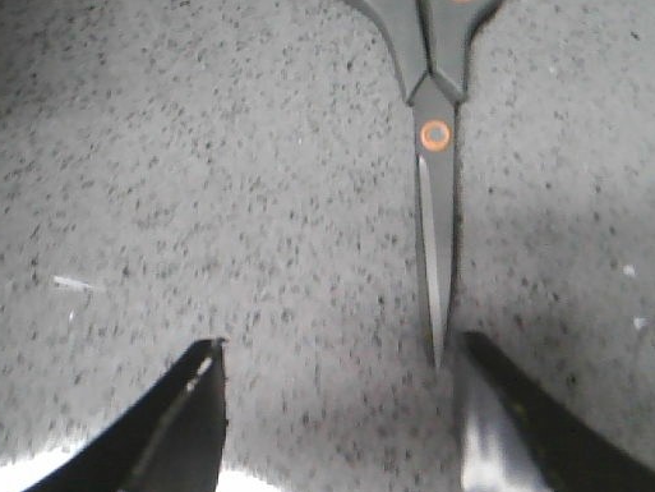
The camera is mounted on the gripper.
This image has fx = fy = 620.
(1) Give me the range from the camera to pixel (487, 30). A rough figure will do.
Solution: Approximately 0.25 m.
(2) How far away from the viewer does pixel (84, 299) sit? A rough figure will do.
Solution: Approximately 0.23 m.
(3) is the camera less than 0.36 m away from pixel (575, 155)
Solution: Yes.
